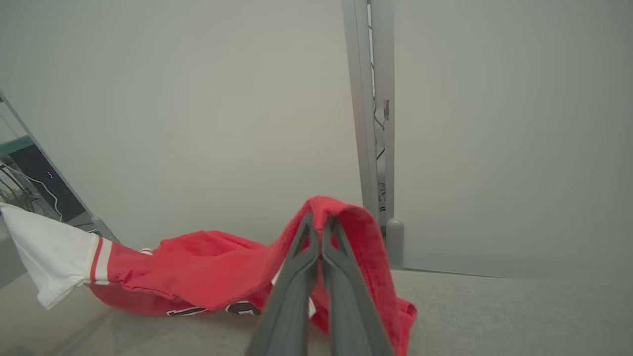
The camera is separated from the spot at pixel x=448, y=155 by 44.0 cm.
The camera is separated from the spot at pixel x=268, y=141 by 54.2 cm.
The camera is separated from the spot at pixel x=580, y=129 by 35.0 cm.
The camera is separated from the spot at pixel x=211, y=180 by 65.5 cm.
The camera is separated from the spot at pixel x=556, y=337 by 20.4 cm.
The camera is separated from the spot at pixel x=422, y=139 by 44.1 cm.
